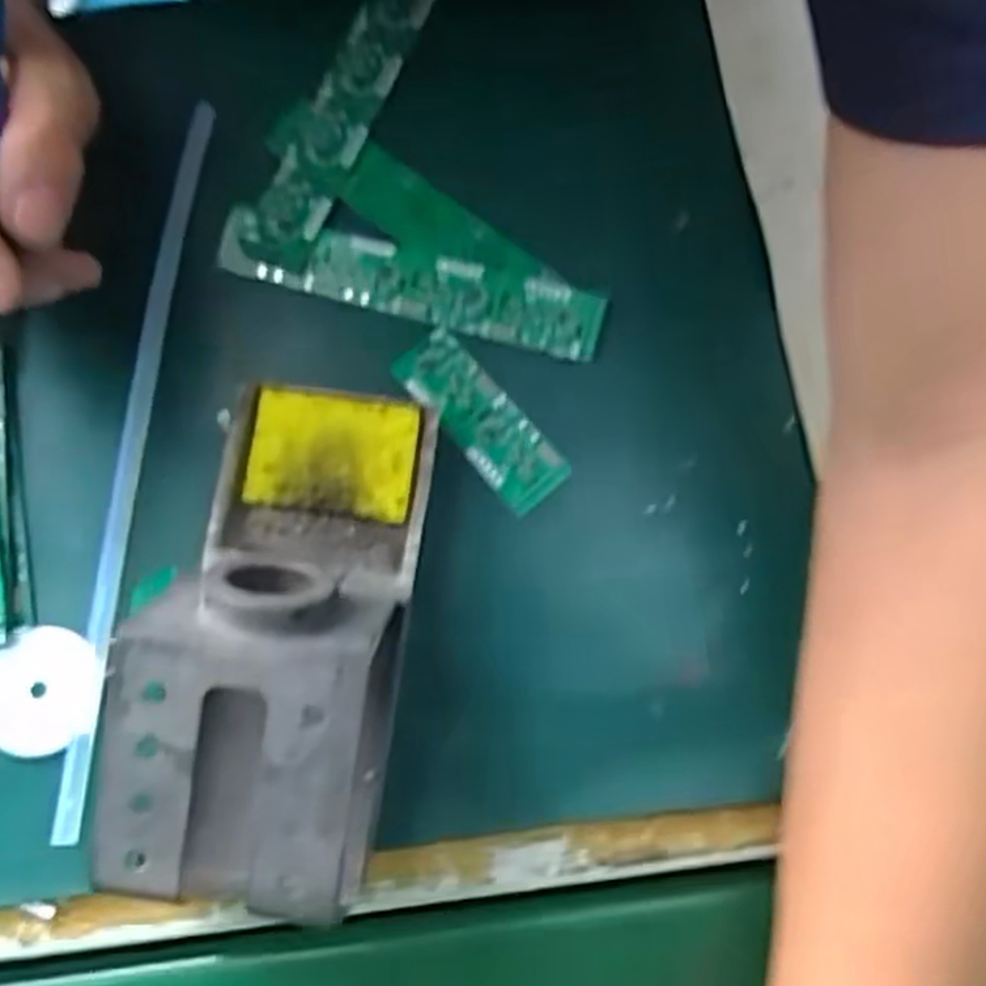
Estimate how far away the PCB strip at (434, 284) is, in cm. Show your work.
Edge pixels: (221, 233), (598, 331)
True span ~ 14.5 cm
Apparent span = sqrt((598 - 221)**2 + (331 - 233)**2) = 390 px
Focal length ~ 920 px
Depth = focal length * true span / apparent span = 920 * 14.5 / 390 = 34.2 cm
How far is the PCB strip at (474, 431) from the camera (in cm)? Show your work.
Edge pixels: (413, 347), (548, 496)
True span ~ 7.2 cm
Apparent span = sqrt((548 - 413)**2 + (496 - 347)**2) = 201 px
Depth = focal length * true span / apparent span = 920 * 7.2 / 201 = 33.0 cm
